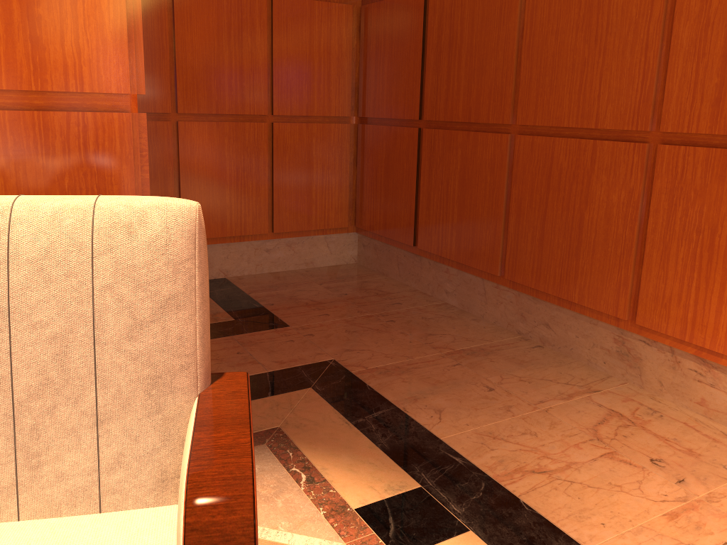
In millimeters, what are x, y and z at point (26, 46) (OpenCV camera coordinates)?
(-826, -493, 1542)

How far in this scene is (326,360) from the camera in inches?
115

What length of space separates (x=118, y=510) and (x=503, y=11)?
9.33ft

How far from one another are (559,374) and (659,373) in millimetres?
411

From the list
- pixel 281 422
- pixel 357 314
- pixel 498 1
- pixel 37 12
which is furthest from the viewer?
pixel 357 314

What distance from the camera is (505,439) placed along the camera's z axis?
7.43ft

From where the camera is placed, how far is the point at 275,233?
14.4 feet

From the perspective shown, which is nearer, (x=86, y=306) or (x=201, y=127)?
(x=86, y=306)

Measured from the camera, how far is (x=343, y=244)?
4.72 meters

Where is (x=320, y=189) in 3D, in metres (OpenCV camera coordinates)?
(-0.31, -0.41, 4.47)

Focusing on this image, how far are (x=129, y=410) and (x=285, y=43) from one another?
11.0 feet

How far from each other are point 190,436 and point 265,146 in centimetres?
328

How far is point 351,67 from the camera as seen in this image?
4.40 meters

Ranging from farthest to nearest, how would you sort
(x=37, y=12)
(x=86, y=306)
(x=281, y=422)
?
(x=281, y=422)
(x=37, y=12)
(x=86, y=306)

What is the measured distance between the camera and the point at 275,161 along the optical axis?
4259mm

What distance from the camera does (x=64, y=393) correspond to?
1.19 meters

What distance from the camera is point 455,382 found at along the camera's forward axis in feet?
8.97

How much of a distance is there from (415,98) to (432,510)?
8.69 feet

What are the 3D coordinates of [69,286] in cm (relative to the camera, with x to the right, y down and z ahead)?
(-55, 7, 118)

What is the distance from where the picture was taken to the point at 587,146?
279cm

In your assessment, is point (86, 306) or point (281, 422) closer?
point (86, 306)

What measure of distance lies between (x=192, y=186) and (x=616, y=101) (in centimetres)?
256
